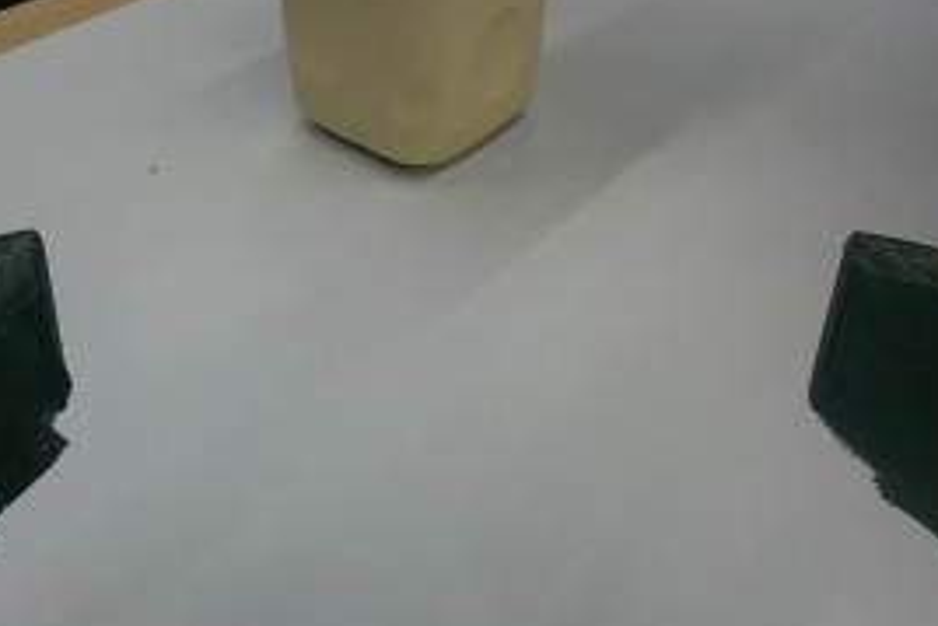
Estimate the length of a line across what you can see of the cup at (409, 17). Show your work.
True span ≈ 9.7 cm
Edge pixels: (285, 17), (544, 17)
Span in pixels = 544 − 285 = 259 px
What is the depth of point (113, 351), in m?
0.236
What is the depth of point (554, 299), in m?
0.249
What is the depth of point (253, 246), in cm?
27.1
